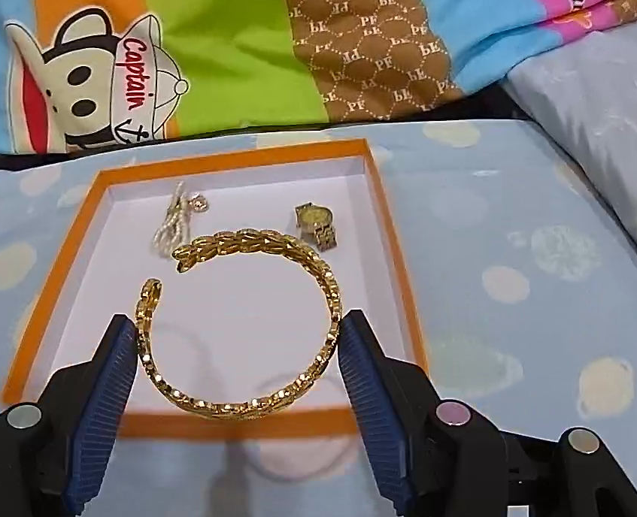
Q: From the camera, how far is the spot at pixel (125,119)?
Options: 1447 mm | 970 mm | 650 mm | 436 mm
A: 436 mm
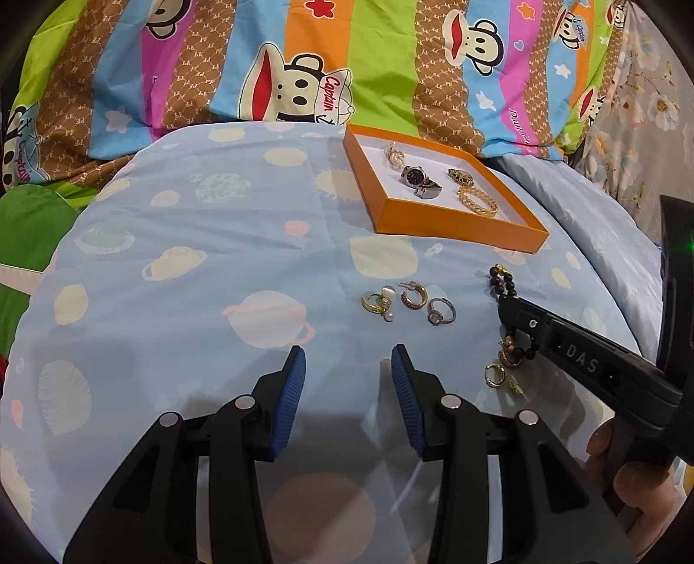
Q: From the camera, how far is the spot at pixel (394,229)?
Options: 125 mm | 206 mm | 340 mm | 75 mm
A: 206 mm
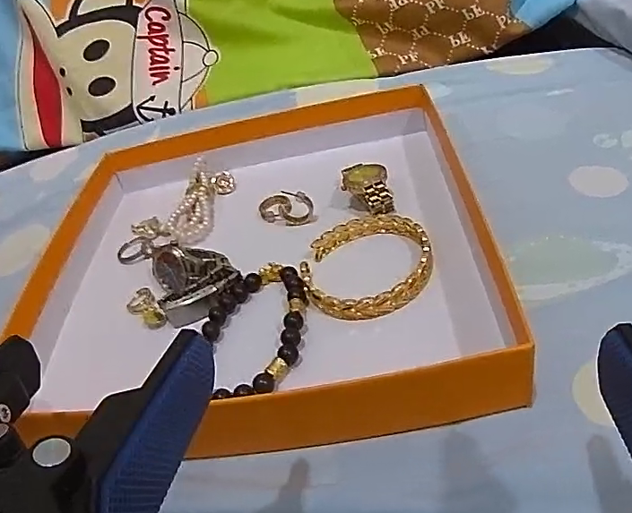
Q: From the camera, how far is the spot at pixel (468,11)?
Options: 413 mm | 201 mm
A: 413 mm
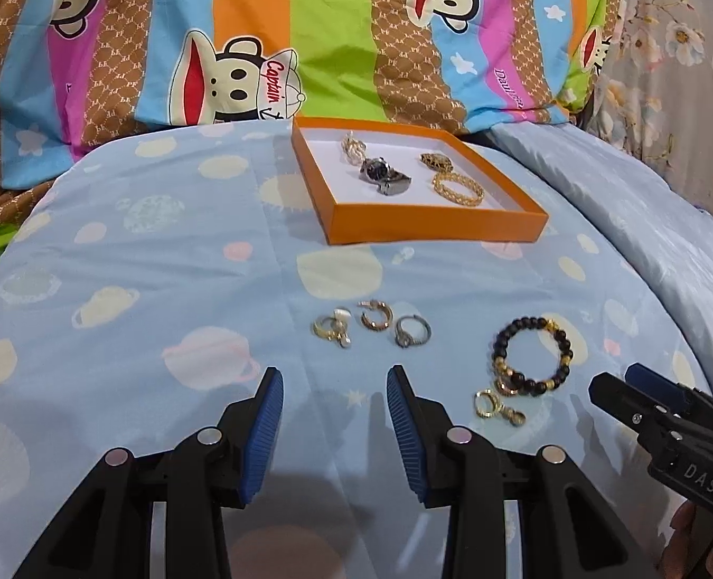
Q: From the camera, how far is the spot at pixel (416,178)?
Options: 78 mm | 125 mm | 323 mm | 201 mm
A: 323 mm
